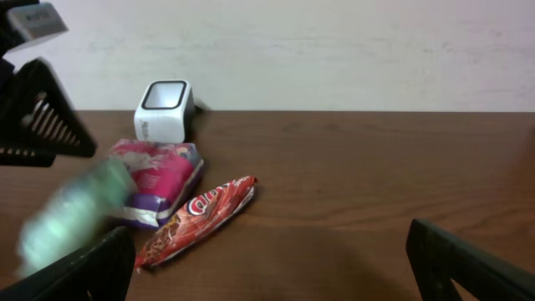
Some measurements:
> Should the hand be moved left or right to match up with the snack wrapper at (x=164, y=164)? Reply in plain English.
With the gripper as reference, the snack wrapper at (x=164, y=164) sits to the left.
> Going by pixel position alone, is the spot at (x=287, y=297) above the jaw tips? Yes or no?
No.
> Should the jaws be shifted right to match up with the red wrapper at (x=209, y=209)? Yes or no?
No
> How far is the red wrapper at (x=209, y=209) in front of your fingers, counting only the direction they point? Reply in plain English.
Looking down the gripper's axis, the fingertips are behind the red wrapper at (x=209, y=209) by 0.175 m.
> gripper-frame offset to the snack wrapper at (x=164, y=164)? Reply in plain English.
The hand-frame displacement from the fingertips to the snack wrapper at (x=164, y=164) is 0.125 m left, 0.083 m down and 0.221 m forward.
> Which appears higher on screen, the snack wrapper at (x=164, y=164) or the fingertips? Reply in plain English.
The snack wrapper at (x=164, y=164) is higher in the photo.
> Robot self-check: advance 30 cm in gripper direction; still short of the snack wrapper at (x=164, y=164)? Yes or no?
No
